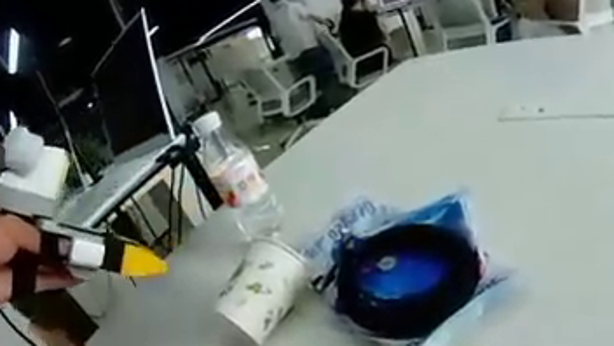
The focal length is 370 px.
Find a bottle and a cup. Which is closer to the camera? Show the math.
Bottle: pixel (232, 177), depth ≈ 39.6 cm
Cup: pixel (260, 289), depth ≈ 29.5 cm
Compare the depths: 29.5 < 39.6
Closer to the camera: cup
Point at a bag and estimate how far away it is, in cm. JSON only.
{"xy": [410, 276], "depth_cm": 28.3}
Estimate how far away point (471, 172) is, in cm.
40.8
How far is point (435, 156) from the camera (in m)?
0.475
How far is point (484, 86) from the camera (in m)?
0.644
